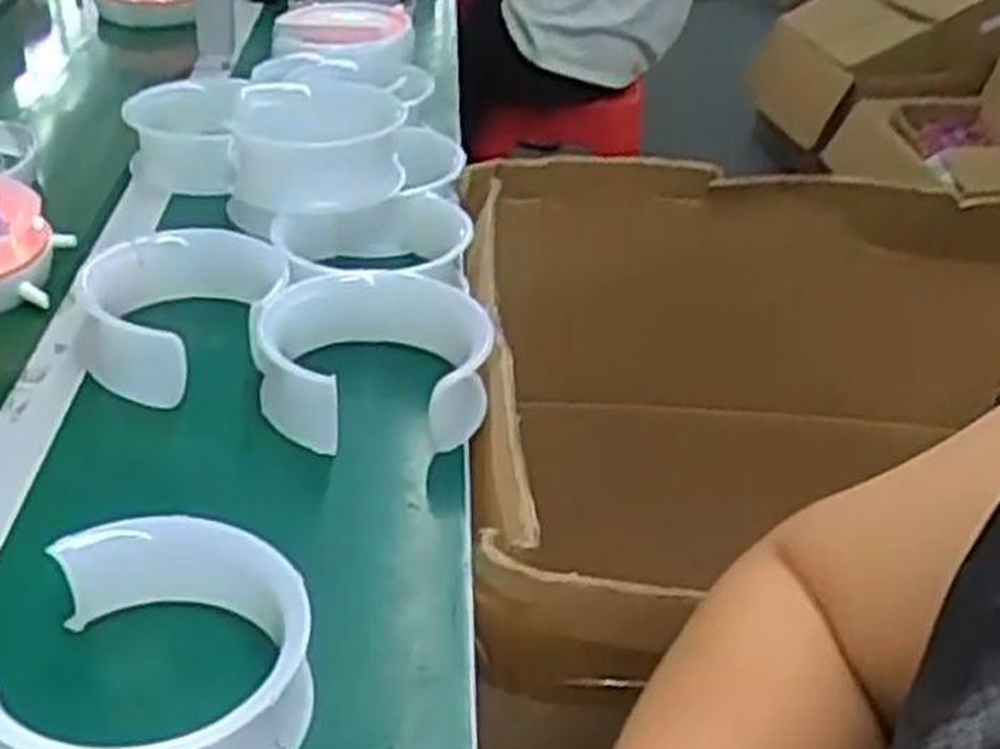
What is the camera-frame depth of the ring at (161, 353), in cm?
72.9
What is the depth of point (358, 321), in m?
0.652
